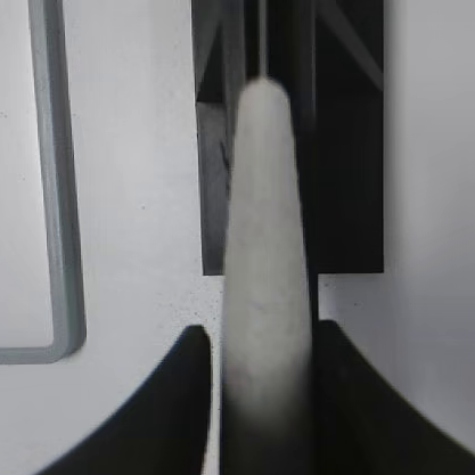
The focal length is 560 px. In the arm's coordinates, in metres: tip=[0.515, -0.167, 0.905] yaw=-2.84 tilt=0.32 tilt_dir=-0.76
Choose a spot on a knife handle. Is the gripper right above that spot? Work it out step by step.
Knife handle: pixel (265, 284)
Going straight down, the gripper lands at: (260, 369)
Gap right in the image ≈ 0.004 m
Gap up in the image ≈ 0.023 m
Image right, in the arm's axes = (cos(yaw), sin(yaw)) = (cos(-2.84), sin(-2.84)) = (-0.955, -0.297)
Image up, in the arm's axes = (-sin(yaw), cos(yaw)) = (0.297, -0.955)
Move = gap right * image right + gap up * image up = 0.004 * (-0.955, -0.297) + 0.023 * (0.297, -0.955) = (0.003, -0.023) m
New position = tip + move = (0.515, -0.167) + (0.003, -0.023) = (0.518, -0.190) m
Length of the move = sqrt(0.003^2 + (-0.023)^2) = 0.023 m
Lined up (within 0.02 m)? 0.023 >= 0.02, so no
